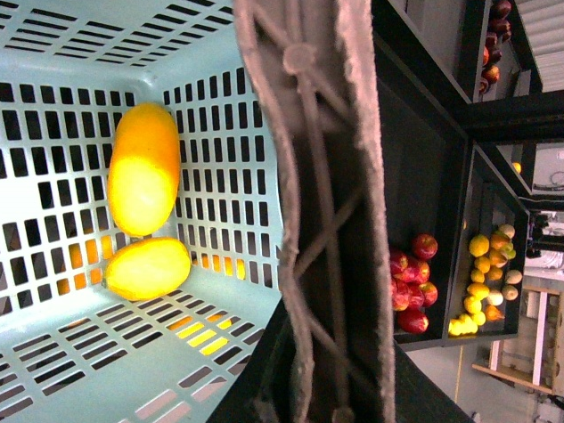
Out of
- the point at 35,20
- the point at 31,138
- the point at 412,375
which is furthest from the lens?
the point at 31,138

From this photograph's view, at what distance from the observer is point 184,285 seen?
334 millimetres

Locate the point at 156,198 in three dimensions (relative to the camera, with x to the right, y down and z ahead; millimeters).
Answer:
(-100, -11, 283)

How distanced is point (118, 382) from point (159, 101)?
8.90 inches

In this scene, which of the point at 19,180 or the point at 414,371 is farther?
the point at 19,180

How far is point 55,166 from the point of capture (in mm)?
274

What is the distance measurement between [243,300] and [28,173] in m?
0.189

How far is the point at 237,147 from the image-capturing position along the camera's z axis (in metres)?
0.281

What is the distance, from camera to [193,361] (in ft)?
0.809

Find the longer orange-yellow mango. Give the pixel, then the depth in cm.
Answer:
(143, 167), 27.6 cm

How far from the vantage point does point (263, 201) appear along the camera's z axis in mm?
280

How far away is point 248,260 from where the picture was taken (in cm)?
29.9

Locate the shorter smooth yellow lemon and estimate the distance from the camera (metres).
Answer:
(149, 268), 0.300 metres

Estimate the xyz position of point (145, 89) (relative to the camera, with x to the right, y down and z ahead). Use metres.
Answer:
(-0.120, -0.107, 0.312)

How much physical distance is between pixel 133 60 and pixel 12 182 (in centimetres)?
12.5

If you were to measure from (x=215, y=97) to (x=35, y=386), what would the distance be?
235mm

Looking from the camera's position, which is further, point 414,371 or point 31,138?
point 31,138

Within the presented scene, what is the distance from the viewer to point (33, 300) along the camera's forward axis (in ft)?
0.881

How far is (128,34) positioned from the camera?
228mm
